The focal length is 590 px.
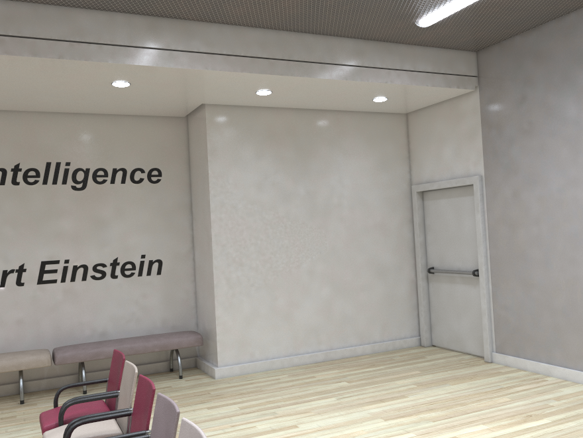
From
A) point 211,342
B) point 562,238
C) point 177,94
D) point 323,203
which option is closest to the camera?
point 562,238

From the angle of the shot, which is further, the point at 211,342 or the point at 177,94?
the point at 211,342

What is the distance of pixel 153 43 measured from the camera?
5.78 metres

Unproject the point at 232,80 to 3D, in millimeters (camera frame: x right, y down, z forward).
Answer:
(-647, -1524, 6467)

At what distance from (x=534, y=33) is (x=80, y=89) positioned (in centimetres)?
520

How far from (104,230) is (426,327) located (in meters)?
4.81

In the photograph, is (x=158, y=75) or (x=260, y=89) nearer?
(x=158, y=75)

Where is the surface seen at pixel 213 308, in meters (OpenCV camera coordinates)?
(-1.00, 1.16, 7.59)

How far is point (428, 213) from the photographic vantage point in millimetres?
8689

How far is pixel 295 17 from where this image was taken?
19.8ft

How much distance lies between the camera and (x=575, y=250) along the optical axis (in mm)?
6384

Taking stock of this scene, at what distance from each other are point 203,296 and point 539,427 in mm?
4488

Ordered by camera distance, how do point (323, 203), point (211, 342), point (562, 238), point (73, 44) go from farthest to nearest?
point (323, 203) → point (211, 342) → point (562, 238) → point (73, 44)

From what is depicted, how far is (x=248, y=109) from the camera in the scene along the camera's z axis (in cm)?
785

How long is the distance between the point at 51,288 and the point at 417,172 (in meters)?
5.35

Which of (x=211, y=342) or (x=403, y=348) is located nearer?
(x=211, y=342)

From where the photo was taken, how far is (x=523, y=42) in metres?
6.90

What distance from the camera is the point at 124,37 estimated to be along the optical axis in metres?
5.67

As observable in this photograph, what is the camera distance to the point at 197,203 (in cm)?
809

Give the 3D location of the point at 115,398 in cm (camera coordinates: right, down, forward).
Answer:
(-140, 143, 469)

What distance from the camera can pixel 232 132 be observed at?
7.73m

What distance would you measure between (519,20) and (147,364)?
626 cm

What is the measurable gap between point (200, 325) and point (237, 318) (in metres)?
0.78
